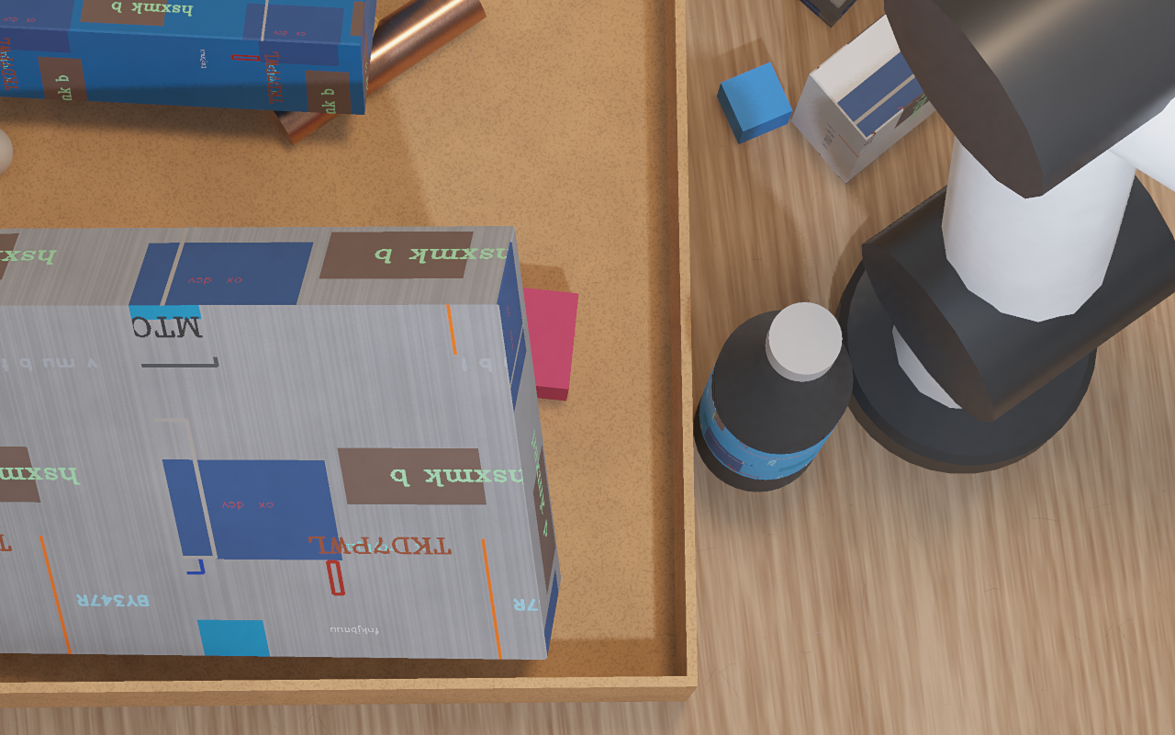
(1) Let me check the distance from the point at (262, 641) to the block located at (754, 103). (Unit: centimeters) No need to be exact. Say it as you would aloud.
Solution: thirty-five centimetres
(2) Let me check the distance from the bottle located at (773, 397) to the point at (774, 469). (Unit: centimeters) No need to be exact. Say it as you would aloud.
Solution: eleven centimetres
(3) Let me check the distance from the point at (150, 691) to the point at (577, 85). (Unit: centimeters) No need to be exact. Say it as you would aloud.
Solution: thirty-six centimetres
(4) Let me check the distance from the point at (677, 129) to the point at (82, 426). (Unit: centimeters) No need to be exact. Say it as you would aloud.
Solution: thirty-one centimetres
(5) Checking: how far is the bottle located at (773, 397) from my camera right now (centimeters)? No need to be exact. Say it as you would aloud.
Solution: one hundred fifty-six centimetres
(6) Estimate the camera's range to the block located at (754, 103). (Unit: centimeters) No need to be exact. Say it as you would aloud.
Solution: one hundred seventy-four centimetres
(7) Estimate the distance from the camera to the point at (82, 426). (Unit: centimeters) No need to be exact. Say it as you would aloud.
Solution: one hundred fifty-seven centimetres
